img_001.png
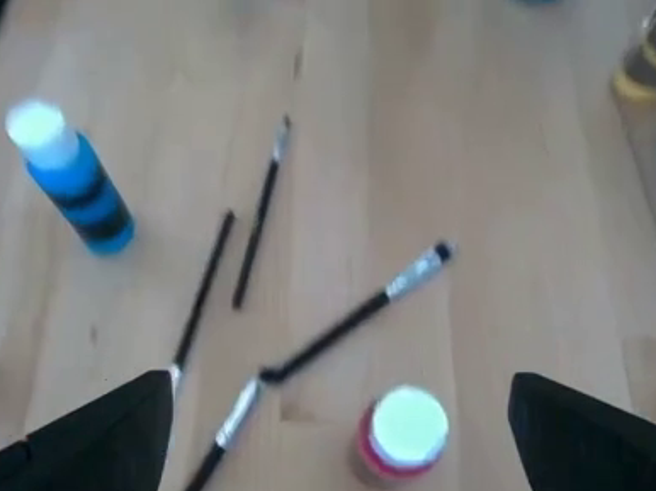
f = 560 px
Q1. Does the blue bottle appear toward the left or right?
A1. left

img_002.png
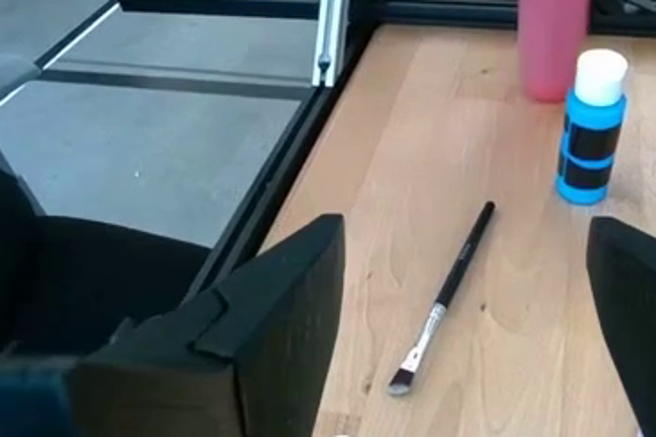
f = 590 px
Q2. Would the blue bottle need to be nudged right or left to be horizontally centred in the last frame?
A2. left

